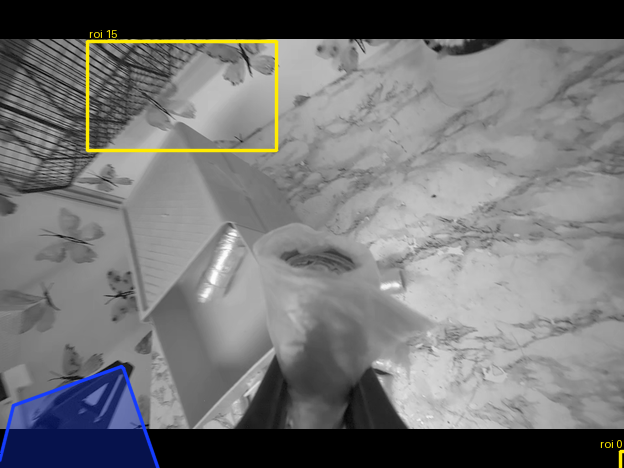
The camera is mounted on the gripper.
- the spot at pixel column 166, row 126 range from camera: 51.6 cm
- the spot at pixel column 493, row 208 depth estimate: 31.2 cm
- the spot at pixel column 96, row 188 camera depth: 65.7 cm
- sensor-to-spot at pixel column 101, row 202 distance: 68.3 cm
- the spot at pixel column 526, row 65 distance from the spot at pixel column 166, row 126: 68.8 cm
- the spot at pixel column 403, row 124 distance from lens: 39.4 cm
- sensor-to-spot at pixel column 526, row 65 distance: 31.9 cm
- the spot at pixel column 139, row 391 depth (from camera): 64.5 cm
